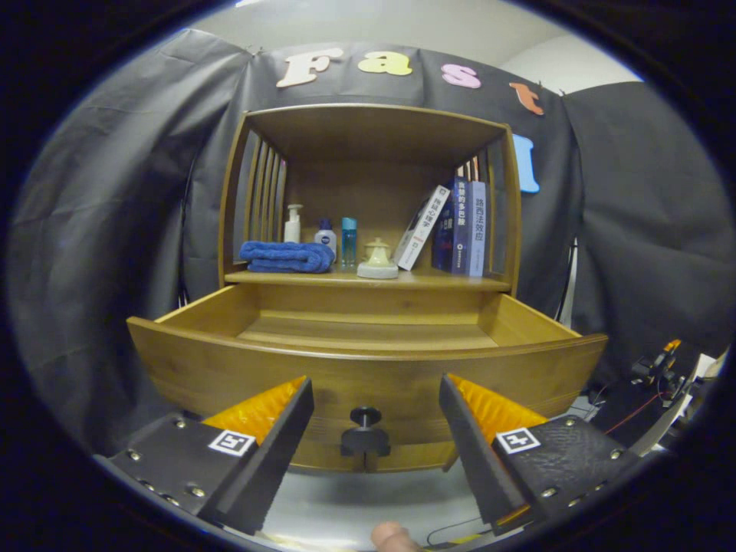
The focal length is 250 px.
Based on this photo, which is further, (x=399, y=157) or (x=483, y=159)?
(x=399, y=157)

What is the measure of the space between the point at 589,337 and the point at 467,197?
1.496 feet

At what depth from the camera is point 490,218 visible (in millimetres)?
506

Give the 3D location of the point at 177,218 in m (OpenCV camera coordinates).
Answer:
(-0.650, -0.233, 0.650)

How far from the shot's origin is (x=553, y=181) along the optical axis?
0.770 metres

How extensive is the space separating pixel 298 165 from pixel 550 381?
85.3cm

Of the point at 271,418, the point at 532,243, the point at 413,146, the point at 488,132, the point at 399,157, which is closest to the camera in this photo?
the point at 271,418

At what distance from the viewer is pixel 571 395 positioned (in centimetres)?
19.9

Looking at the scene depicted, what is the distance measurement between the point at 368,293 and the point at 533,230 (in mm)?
746

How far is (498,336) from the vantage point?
415 millimetres

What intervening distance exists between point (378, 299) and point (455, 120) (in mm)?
470

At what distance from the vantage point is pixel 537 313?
0.311 m

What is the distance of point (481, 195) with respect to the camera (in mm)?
514

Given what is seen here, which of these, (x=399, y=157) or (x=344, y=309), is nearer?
(x=344, y=309)

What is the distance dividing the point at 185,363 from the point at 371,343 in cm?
31.2

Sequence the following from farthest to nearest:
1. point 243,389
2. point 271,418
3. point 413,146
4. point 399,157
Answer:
point 399,157, point 413,146, point 243,389, point 271,418

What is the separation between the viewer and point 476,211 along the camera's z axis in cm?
52.0

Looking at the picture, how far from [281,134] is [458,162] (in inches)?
19.70

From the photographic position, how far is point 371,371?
18.8cm

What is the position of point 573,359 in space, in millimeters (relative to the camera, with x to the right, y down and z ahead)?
(220, 101, 187)

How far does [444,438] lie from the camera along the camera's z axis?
0.665 ft

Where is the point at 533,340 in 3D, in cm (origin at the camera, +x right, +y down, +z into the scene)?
(24.8, 10.9, 30.5)

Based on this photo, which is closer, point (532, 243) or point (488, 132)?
point (488, 132)
